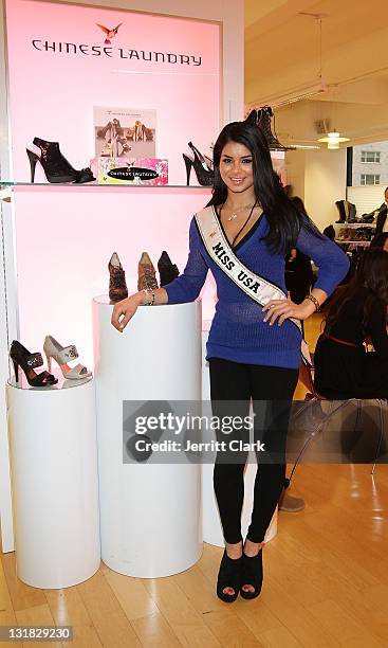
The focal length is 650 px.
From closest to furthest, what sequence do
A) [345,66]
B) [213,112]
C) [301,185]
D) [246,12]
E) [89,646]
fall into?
[89,646]
[213,112]
[246,12]
[345,66]
[301,185]

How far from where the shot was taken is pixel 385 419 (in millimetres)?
4113

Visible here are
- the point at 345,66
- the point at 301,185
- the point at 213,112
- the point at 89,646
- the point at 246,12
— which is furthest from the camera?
the point at 301,185

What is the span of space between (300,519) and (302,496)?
259 mm

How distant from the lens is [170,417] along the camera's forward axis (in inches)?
101

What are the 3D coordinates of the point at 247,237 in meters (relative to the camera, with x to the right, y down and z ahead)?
(0.19, -0.30, 2.29)

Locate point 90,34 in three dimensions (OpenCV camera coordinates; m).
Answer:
(-0.45, -1.27, 2.85)

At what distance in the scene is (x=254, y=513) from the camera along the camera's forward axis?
96.0 inches

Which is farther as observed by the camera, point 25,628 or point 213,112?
point 213,112

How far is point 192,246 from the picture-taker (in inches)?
96.3

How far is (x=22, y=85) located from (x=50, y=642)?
2.18 metres

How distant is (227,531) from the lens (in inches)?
94.8

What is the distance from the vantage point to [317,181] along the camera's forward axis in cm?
1381

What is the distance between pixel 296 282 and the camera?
22.1 feet

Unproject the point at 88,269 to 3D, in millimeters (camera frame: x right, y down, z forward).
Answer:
(-488, -251, 3002)

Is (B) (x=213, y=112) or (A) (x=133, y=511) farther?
(B) (x=213, y=112)

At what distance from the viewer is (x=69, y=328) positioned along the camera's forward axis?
9.78 ft

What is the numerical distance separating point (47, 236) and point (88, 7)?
0.99 m

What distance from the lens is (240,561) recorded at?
8.07 ft

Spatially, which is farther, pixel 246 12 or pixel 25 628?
pixel 246 12

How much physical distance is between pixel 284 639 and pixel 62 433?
106cm

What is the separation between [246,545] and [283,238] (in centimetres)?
115

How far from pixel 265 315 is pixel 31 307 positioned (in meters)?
1.18
